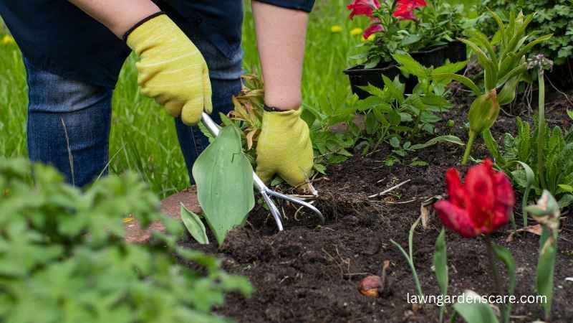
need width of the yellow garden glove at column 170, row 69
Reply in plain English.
That'd be about 10 centimetres.

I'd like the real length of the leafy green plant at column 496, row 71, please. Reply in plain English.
Maybe 24 centimetres.

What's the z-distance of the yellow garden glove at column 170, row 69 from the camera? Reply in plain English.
About 152 centimetres from the camera.

